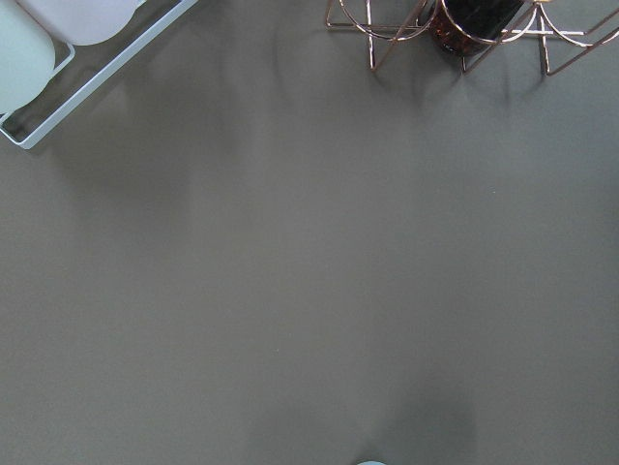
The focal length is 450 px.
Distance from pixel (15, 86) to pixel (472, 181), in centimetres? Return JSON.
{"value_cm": 36.2}

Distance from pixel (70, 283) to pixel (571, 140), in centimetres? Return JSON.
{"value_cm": 46.9}

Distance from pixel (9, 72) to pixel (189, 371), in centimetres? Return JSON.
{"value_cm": 24.6}

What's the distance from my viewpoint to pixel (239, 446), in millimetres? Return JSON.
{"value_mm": 369}

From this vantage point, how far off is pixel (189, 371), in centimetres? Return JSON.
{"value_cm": 36.9}

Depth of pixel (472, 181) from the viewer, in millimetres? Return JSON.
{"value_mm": 416}

